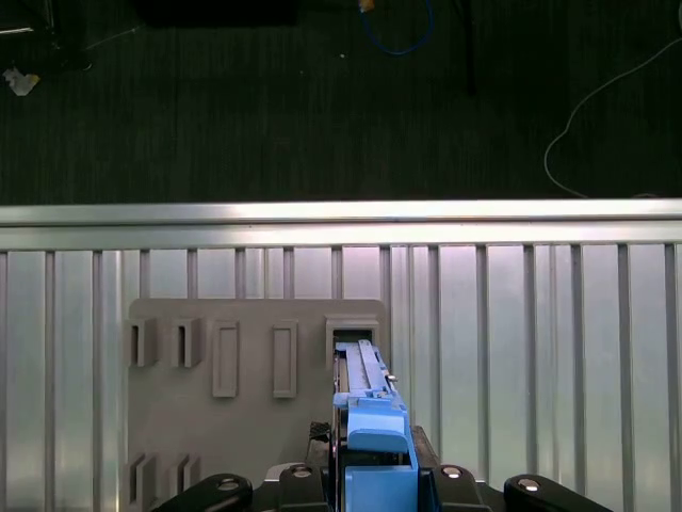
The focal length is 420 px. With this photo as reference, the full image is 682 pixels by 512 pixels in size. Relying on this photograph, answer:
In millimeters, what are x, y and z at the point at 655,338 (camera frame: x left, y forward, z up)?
(-264, 349, -65)

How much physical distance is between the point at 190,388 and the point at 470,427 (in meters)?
0.231

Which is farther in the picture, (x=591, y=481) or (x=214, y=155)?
(x=214, y=155)

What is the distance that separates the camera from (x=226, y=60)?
117.8cm

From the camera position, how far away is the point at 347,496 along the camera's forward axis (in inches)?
4.19

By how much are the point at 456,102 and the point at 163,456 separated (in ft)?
3.729

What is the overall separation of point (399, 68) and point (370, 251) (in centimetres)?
99.8

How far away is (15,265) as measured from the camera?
343 mm

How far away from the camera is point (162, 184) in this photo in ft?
3.856

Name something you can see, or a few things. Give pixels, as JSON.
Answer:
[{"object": "disk", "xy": [363, 388]}]

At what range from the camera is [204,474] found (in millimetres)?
335

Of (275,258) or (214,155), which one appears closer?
(275,258)

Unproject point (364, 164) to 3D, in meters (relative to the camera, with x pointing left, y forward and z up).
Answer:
(-0.066, 1.174, 0.269)

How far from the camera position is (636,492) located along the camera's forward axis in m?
0.347

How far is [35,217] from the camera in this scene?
34.4 cm

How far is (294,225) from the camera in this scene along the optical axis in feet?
1.140

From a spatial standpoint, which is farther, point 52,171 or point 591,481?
point 52,171

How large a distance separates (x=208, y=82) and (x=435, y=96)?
639 millimetres
